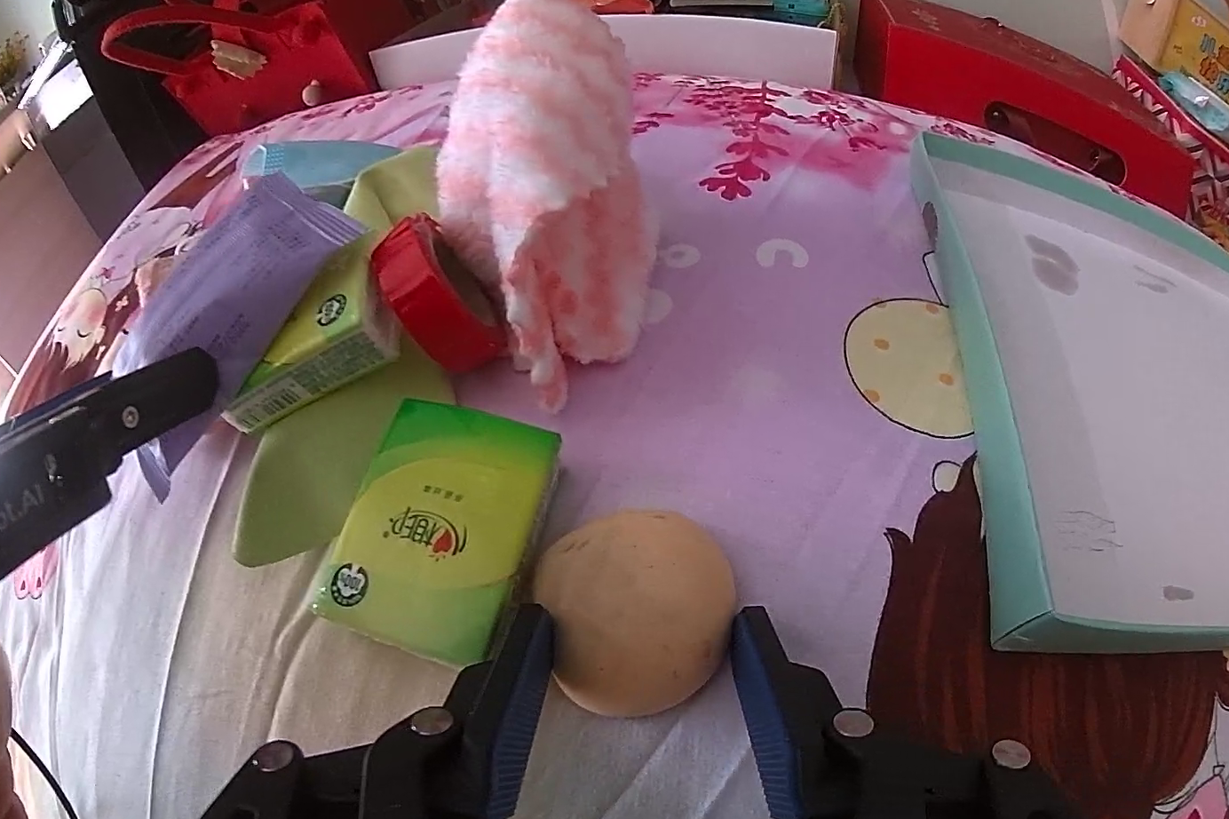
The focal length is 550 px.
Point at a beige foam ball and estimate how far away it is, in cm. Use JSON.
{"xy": [636, 614], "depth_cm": 11.7}
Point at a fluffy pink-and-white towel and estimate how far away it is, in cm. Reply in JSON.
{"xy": [538, 187], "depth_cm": 12.2}
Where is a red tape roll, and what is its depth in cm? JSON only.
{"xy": [432, 294], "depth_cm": 13.8}
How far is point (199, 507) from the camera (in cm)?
15.9
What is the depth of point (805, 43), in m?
0.29
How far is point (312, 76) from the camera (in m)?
0.37
